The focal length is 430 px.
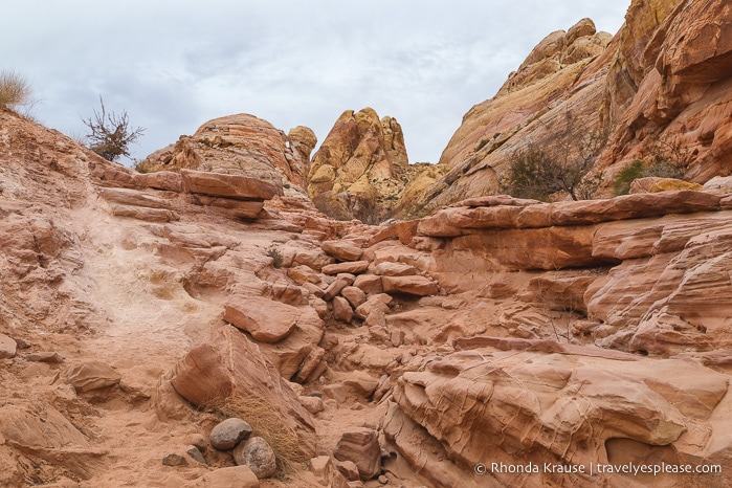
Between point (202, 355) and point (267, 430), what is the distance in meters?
0.98

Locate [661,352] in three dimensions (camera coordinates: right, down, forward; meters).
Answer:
(2.85, 1.05, 4.17)

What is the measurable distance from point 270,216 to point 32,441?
10.4m

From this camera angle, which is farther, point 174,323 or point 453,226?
point 453,226

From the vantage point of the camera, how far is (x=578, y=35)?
39.9 meters

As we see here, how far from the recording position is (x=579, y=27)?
3997 centimetres

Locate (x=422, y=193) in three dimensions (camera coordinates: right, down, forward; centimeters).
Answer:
(415, -373, 3172)

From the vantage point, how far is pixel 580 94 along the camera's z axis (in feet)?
77.9

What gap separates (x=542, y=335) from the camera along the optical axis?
7.24 m

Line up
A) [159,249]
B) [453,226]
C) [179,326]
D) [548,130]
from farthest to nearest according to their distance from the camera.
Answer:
1. [548,130]
2. [453,226]
3. [159,249]
4. [179,326]

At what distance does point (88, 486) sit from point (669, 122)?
1492 centimetres

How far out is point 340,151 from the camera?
1788 inches

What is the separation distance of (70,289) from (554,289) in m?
7.82

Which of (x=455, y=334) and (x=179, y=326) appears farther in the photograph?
(x=455, y=334)

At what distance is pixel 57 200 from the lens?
8.02 metres

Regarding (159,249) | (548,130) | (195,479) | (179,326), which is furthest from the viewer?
(548,130)

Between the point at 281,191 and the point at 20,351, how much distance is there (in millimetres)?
14142

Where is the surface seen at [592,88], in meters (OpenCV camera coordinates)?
(12.05, -8.29, 23.02)

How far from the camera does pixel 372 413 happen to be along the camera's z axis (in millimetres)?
5805

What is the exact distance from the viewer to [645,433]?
297 centimetres

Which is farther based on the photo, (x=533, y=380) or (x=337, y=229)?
(x=337, y=229)

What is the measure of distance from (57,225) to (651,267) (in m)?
9.02

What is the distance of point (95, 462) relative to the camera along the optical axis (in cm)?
296
